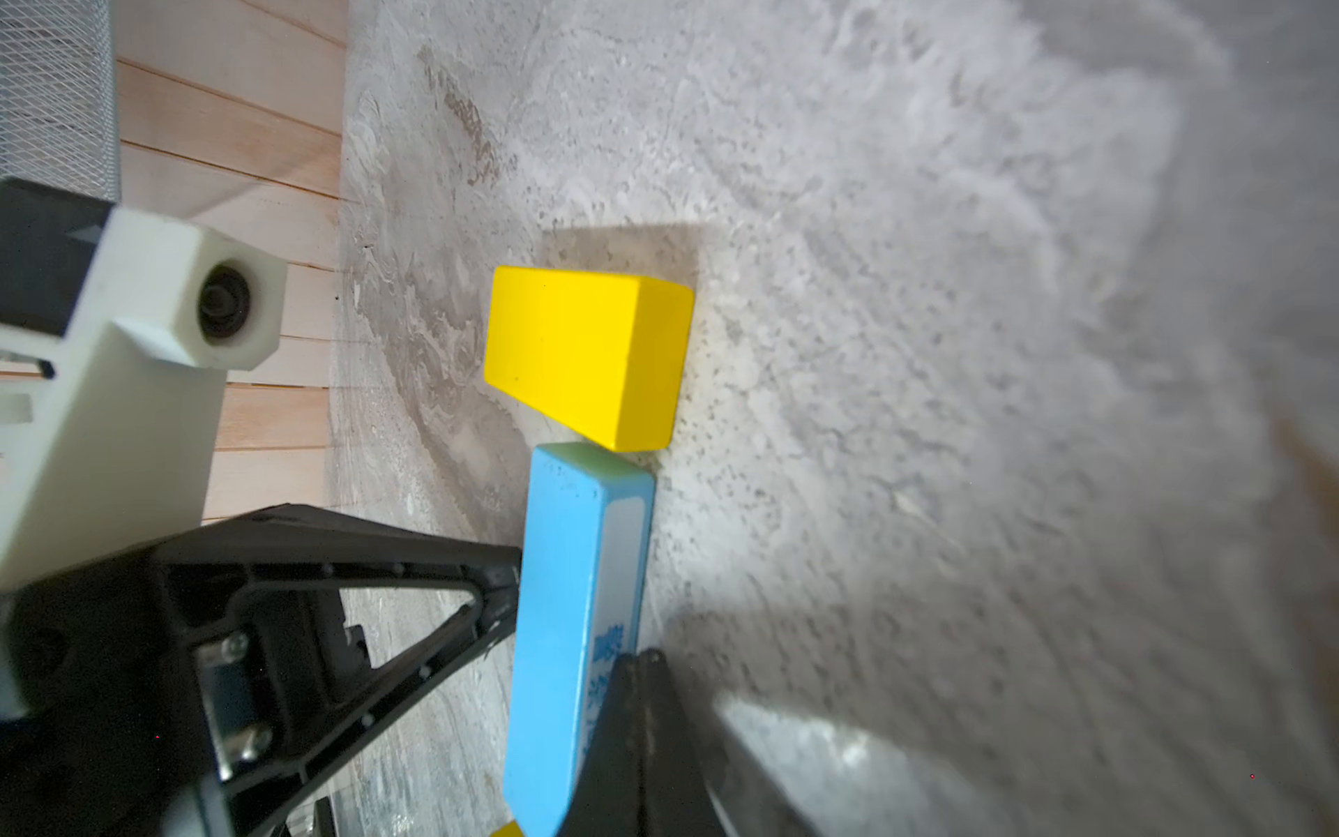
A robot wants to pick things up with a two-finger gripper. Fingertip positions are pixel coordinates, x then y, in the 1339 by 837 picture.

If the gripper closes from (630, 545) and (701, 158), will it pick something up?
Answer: No

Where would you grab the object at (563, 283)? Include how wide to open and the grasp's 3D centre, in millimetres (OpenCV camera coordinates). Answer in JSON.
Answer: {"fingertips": [[548, 456], [583, 208]], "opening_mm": 57, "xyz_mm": [-19, -17, 116]}

